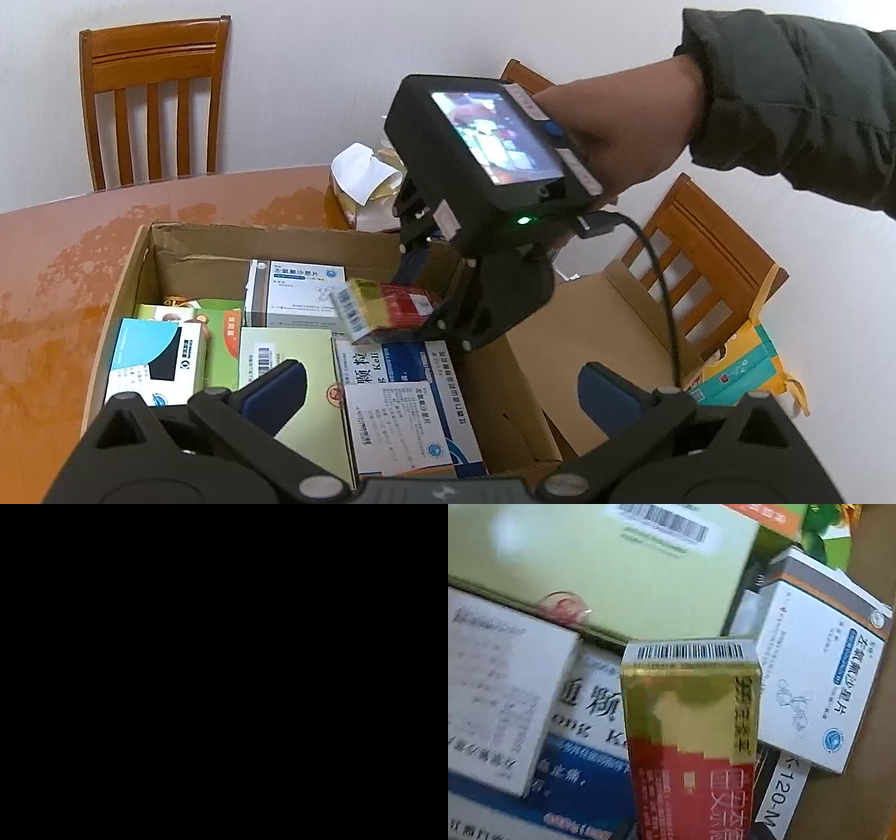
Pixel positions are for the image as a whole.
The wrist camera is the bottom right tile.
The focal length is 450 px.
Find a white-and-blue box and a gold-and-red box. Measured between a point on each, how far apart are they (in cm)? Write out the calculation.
White-and-blue box: at (823, 676), depth ≈ 17.8 cm
Gold-and-red box: at (692, 771), depth ≈ 11.8 cm
Difference across the image ≈ 6.3 cm
Depth difference = 17.8 − 11.8 = 6.0 cm
Distance = √(difference across the image² + depth difference²) = √(6.3² + 6.0²) = 8.7 cm
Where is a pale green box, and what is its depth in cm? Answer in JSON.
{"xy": [567, 521], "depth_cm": 14.3}
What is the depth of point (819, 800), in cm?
19.5
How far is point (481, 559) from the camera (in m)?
0.136
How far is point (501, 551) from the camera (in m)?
0.138
